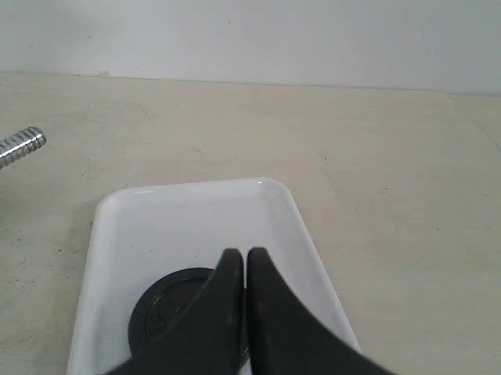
Operator: How far must the fingertips go to be at the white tray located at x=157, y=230? A rough figure will do. Answer in a sentence.
Robot: Distance from the claw tips to the white tray is estimated at 10 inches.
